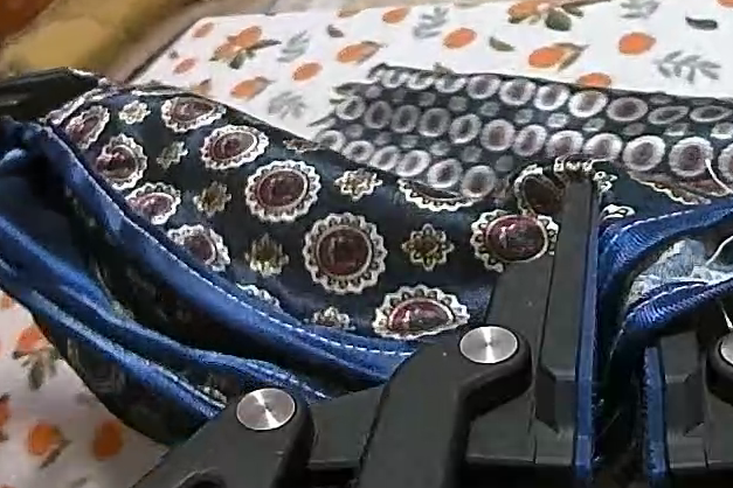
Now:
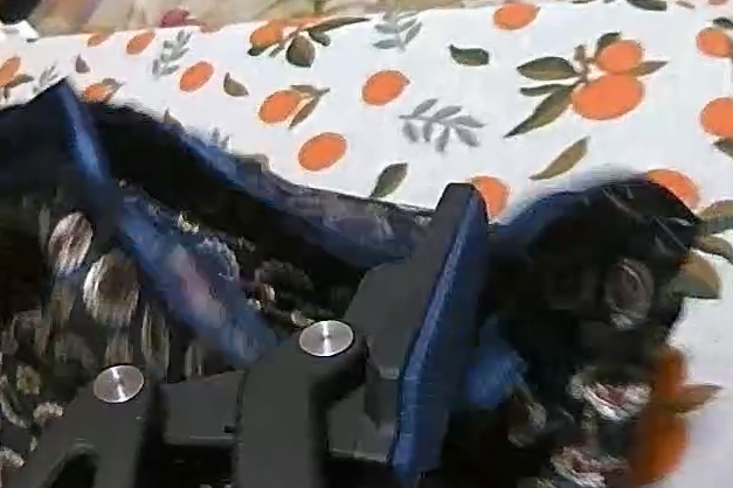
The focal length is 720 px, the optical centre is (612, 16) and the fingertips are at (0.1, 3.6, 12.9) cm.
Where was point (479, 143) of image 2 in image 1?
[719, 77]
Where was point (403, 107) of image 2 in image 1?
[655, 56]
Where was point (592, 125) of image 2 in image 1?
out of view
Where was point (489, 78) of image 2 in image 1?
[719, 38]
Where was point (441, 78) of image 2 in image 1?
[682, 38]
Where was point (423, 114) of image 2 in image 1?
[672, 60]
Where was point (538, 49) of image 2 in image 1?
out of view
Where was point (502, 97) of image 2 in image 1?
[731, 49]
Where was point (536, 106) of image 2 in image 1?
out of view
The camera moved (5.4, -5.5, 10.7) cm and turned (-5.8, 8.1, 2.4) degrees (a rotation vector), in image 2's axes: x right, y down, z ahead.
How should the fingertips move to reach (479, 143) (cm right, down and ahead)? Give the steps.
Same point in image 1: (719, 77)
Lens distortion: small
With the camera's turn undone = (719, 77) rotated by (5.8, -8.1, -2.4) degrees = (617, 1)
Shift in y = 1 - 143 = -142 px
Pixels from centre = 1 - 16 = -15 px
Depth = (focal length × move down - pixels from centre × move ahead) / shift = (720 × (-5.5) - (-15) × 10.7) / (-142) = (-3960 - (-160.5)) / (-142) = -3799.5 / (-142) = 26.8 cm
Right of the camera = (x - centre x) × depth / focal length = (479 - 612) × 26.8 / 720 = -5.0 cm
Down from the camera = (y - centre y) × depth / focal length = (143 - 16) × 26.8 / 720 = 4.7 cm
From the fingertips = (right, down, depth) - fingertips = (-5.0, 4.7, 26.8) - (0.1, 3.6, 12.9) = (-5.1, 1.1, 13.9) cm
Would closing now pinch that exact spot? no
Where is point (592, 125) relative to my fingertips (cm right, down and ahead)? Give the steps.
Same point in image 1: out of view, so can't triangulate
Depth ≈ 26.5 cm
Right of the camera = (x - centre x) × depth / focal length = (592 - 612) × 26.5 / 720 = -0.7 cm
Down from the camera = (y - centre y) × depth / focal length = (125 - 16) × 26.5 / 720 = 4.0 cm
From the fingertips = (right, down, depth) - fingertips = (-0.7, 4.0, 26.5) - (0.1, 3.6, 12.9) = (-0.8, 0.4, 13.6) cm
Would closing now pinch that exact spot? no
